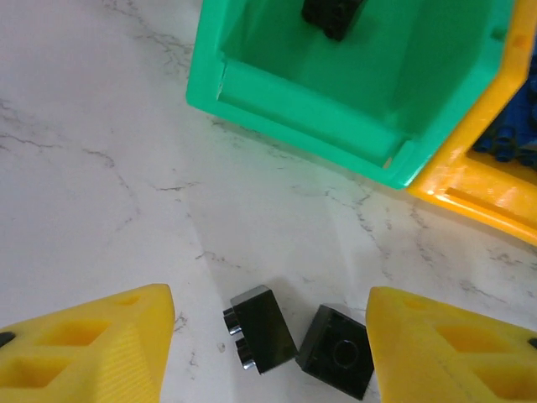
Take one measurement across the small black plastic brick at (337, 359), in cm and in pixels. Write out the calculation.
Actual span: about 3.1 cm
Endpoints: (326, 382), (356, 322)
Apparent span = sqrt((356 - 326)^2 + (382 - 322)^2) = 67 px
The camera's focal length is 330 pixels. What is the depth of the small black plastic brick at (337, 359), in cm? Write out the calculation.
Distance = focal length * actual span / apparent span = 330 * 3.1 / 67 = 15.3 cm
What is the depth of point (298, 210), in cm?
18.8
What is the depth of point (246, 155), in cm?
18.9
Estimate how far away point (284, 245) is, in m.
0.183
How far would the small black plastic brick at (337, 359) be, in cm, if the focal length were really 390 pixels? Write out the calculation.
Distance = focal length * actual span / apparent span = 390 * 3.1 / 67 = 18.0 cm
